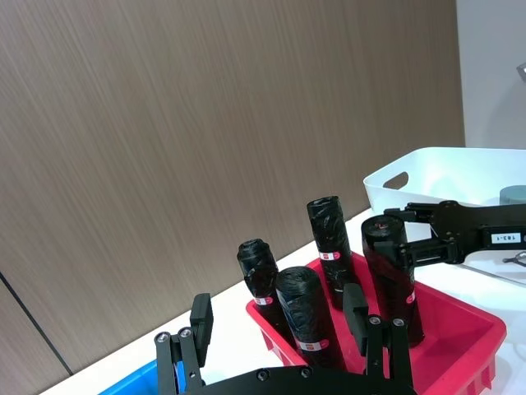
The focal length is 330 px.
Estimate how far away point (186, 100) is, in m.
0.521
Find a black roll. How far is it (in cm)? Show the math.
Location: (298, 284)
Edges: (290, 327), (330, 314)
Apparent span = √((330 − 290)² + (327 − 314)²) = 42 px
Real span ≈ 4.0 cm
Distance from the camera = focal length × real span ÷ apparent span = 330 × 4.0 ÷ 42 = 31.4 cm
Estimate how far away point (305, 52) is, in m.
0.598
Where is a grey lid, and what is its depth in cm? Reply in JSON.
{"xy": [512, 195], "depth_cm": 47.1}
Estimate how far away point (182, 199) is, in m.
0.547
